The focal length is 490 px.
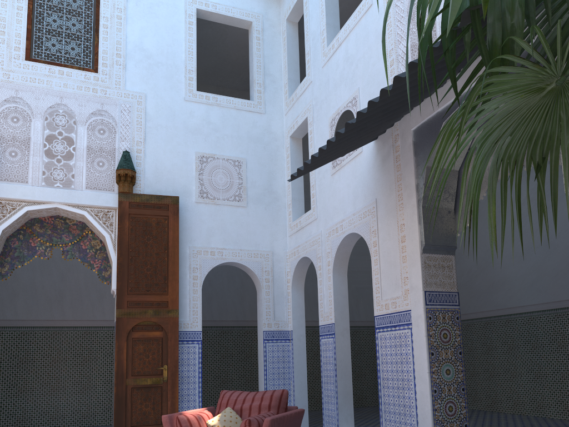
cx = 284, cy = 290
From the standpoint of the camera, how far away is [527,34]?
1.95 meters

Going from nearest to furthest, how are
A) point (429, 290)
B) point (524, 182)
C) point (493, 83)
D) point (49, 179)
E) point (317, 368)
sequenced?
point (493, 83) → point (429, 290) → point (49, 179) → point (524, 182) → point (317, 368)

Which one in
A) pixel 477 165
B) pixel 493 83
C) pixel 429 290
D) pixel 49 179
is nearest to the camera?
pixel 493 83

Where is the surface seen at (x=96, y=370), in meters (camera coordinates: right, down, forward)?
(-2.53, 1.07, 6.58)

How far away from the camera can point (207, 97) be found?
525 centimetres

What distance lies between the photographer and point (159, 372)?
4.57 m

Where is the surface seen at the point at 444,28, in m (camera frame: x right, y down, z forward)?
(0.61, -1.00, 1.86)

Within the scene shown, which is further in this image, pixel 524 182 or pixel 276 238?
pixel 524 182

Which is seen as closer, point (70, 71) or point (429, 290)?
point (429, 290)

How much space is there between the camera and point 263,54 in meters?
5.59

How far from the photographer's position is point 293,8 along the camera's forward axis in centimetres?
540

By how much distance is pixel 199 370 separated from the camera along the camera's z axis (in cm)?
480

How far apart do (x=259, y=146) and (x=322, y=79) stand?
3.50ft

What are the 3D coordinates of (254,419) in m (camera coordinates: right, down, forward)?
(-0.19, 0.79, 2.98)

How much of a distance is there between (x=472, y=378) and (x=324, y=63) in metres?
4.93

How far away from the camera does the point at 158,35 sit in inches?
203

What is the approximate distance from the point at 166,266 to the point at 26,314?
111 inches

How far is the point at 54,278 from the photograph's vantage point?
6544mm

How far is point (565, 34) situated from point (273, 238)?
3.62 metres

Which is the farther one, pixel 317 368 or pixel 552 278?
pixel 317 368

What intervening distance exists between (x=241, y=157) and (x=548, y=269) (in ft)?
13.1

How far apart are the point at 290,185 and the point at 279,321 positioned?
4.86 feet

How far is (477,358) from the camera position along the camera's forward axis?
7.12 meters
